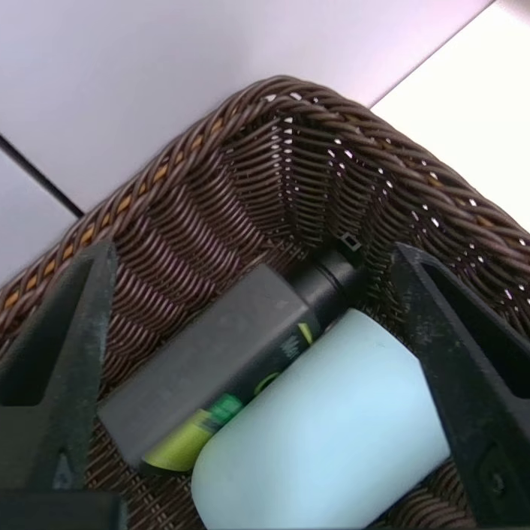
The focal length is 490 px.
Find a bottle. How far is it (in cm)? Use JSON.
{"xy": [212, 368], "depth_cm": 21.2}
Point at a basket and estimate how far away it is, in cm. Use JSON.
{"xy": [292, 171], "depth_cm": 24.3}
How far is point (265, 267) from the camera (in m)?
0.224
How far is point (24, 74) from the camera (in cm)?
14.9
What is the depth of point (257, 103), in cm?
21.5
